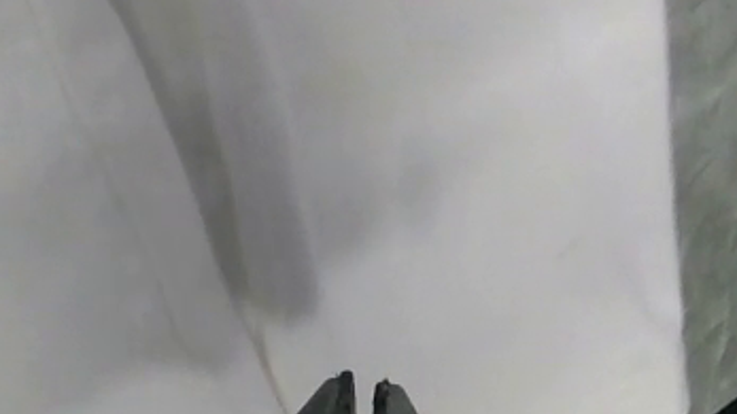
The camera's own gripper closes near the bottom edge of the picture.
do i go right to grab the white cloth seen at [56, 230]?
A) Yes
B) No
B) No
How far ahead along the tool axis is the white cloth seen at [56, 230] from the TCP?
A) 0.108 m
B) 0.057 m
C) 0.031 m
C) 0.031 m
